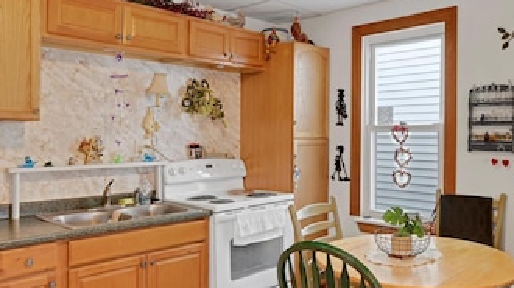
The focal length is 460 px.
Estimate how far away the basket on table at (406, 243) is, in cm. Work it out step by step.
Endpoints: (374, 239), (430, 243)
Physical span ≈ 29.5 cm
Span in pixels = √((430 - 374)² + (243 - 239)²) = 56 px
Depth = focal length · physical span / span in pixels = 460 · 29.5 / 56 = 242.3 cm
